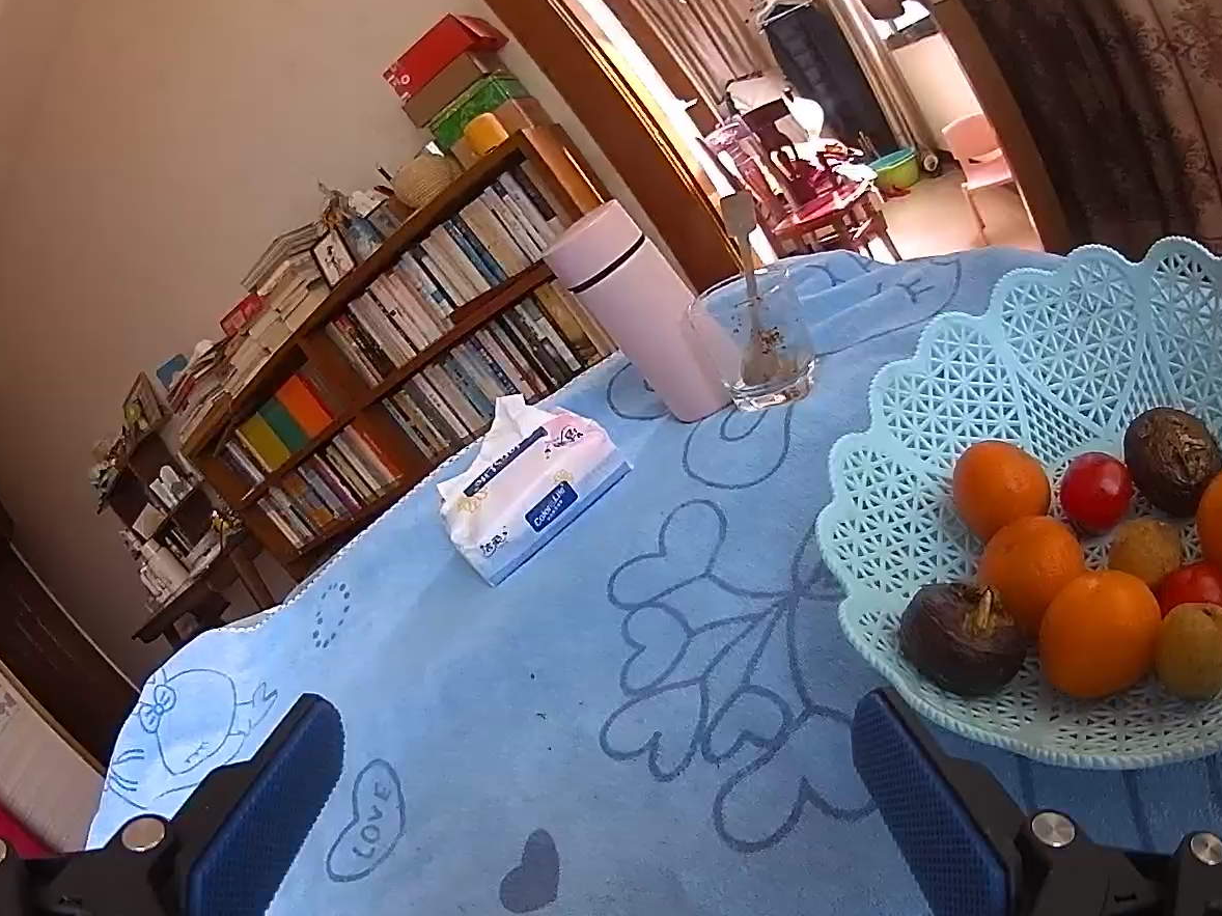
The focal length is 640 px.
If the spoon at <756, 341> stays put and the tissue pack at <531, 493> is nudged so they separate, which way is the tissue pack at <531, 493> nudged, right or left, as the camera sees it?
left
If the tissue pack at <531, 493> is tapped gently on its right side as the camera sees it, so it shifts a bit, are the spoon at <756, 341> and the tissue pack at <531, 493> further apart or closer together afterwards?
further apart
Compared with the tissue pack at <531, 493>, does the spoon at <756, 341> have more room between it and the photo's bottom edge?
yes
